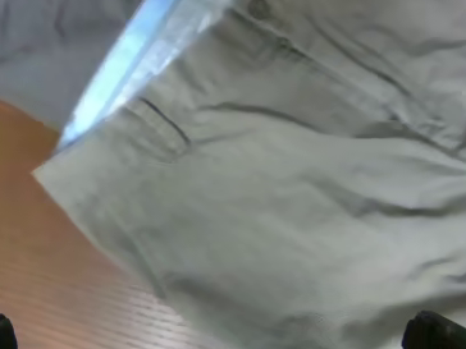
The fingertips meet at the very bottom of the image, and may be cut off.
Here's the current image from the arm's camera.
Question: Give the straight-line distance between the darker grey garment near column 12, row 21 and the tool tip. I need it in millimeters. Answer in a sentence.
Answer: Distance from the claw tips to the darker grey garment near column 12, row 21 is estimated at 285 millimeters.

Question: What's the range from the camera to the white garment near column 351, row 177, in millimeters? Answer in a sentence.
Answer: In this image, the depth of the white garment near column 351, row 177 is roughly 313 millimeters.

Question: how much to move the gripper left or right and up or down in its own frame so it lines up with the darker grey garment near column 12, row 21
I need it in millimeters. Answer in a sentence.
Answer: The alignment correction needed for the darker grey garment near column 12, row 21 in the gripper's own frame is 140 millimeters left and 50 millimeters up.

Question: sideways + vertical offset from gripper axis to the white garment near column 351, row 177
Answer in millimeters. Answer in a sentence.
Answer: The sideways and vertical offset from the gripper's axis to the white garment near column 351, row 177 is 106 millimeters right and 58 millimeters down.

